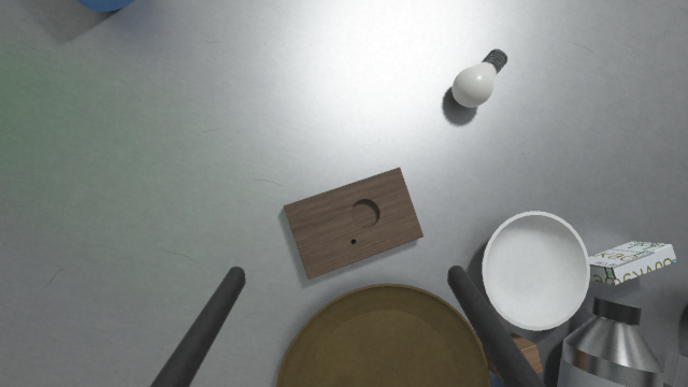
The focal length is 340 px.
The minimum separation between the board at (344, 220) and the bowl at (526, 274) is 4.8 centimetres.
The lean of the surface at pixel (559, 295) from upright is 45°.
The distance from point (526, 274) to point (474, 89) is 16.1 centimetres.
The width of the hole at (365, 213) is 2.3 centimetres.
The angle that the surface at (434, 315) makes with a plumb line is 69°.
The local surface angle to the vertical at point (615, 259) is 1°.
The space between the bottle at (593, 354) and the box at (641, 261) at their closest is 1.3 centimetres.
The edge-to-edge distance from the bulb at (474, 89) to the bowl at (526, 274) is 9.4 centimetres.
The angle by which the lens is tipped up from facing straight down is 9°.
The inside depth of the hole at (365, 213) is 0.6 centimetres.
